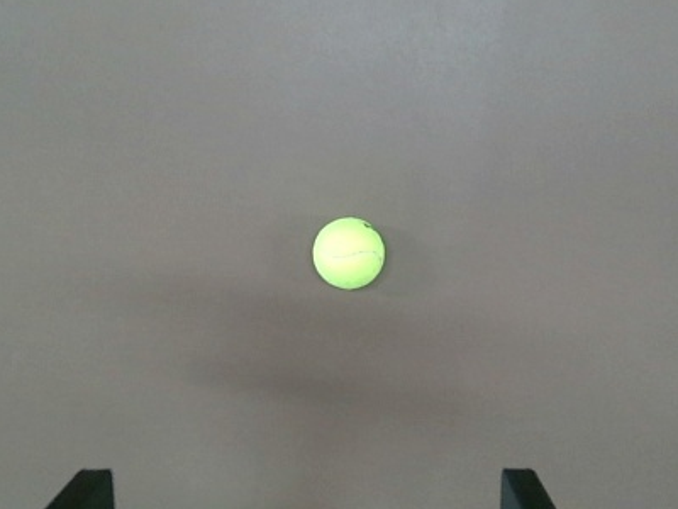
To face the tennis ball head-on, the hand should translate seven millimetres to the right and eight millimetres up.
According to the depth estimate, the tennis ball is five hundred ninety-two millimetres from the camera.
